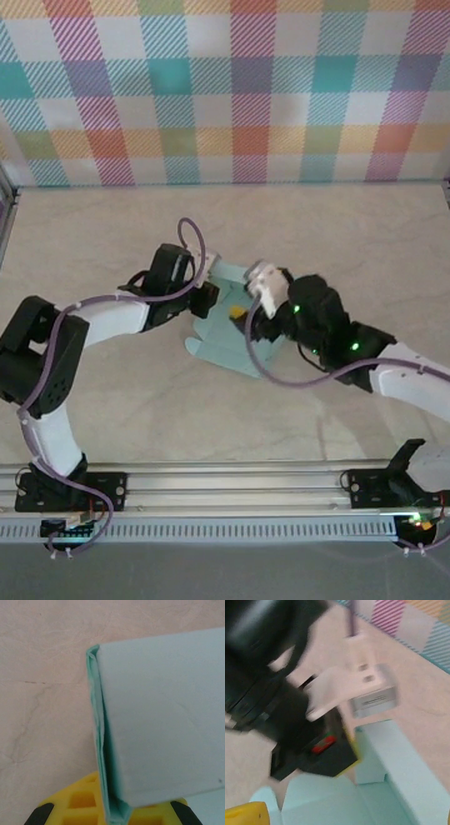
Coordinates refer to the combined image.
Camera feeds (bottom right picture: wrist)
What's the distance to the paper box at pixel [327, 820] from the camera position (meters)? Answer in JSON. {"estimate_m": 0.294}
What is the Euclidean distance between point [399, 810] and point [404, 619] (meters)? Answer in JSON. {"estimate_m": 0.463}
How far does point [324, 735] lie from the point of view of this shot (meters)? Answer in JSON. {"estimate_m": 0.195}
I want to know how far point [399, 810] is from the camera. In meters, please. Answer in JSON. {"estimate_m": 0.308}
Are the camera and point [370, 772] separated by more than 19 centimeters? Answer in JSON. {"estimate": true}
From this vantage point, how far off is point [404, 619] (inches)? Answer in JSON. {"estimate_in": 23.3}
